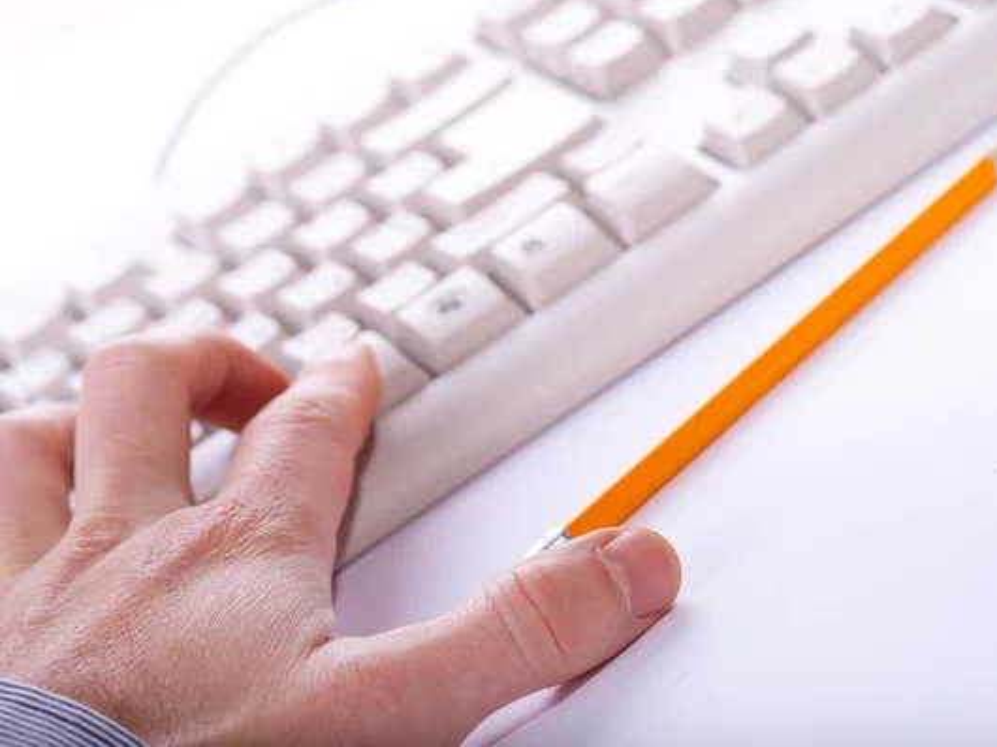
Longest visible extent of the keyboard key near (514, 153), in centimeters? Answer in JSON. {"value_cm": 4.3}
